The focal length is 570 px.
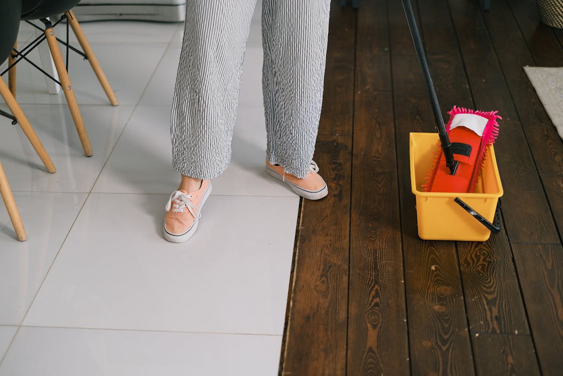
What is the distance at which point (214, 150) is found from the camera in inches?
53.1

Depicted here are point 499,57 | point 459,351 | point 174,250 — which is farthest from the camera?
point 499,57

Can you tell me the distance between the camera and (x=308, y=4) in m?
1.25

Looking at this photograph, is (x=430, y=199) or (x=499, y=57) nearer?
(x=430, y=199)

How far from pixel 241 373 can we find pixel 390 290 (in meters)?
0.38

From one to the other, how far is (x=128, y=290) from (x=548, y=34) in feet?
6.46

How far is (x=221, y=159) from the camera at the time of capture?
4.53 ft

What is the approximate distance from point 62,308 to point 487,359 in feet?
3.00

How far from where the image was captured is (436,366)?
1124 mm

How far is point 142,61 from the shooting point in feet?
7.34

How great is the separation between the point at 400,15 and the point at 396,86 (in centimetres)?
66

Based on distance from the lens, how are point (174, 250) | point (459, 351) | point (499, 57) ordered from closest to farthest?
point (459, 351) < point (174, 250) < point (499, 57)

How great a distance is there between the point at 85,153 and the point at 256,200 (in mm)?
575

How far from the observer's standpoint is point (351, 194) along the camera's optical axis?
5.13ft

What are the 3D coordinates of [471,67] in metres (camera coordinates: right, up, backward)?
(0.71, 0.45, -2.13)

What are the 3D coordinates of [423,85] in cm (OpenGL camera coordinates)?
(51, 36, -204)

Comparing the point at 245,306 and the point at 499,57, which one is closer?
the point at 245,306

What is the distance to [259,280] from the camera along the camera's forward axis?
1.32 meters

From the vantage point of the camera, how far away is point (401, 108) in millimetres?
1917

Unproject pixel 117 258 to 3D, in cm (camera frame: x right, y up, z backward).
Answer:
(-40, -17, -140)

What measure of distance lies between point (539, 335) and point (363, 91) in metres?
1.09

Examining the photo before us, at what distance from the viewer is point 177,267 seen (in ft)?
4.48
